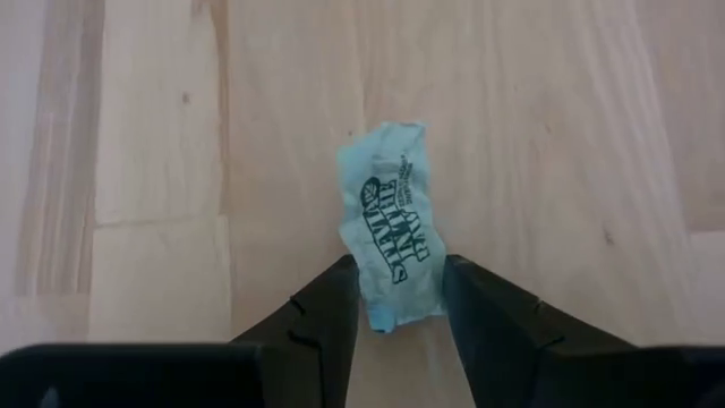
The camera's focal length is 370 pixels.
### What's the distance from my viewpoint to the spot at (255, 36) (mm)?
Approx. 134mm

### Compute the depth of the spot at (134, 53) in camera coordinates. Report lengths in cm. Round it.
Approx. 14cm

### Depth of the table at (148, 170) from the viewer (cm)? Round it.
Approx. 13cm

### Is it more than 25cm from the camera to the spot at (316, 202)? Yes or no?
No

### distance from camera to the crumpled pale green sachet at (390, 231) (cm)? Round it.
Approx. 10cm

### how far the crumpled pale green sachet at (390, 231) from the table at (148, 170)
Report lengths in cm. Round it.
Approx. 9cm

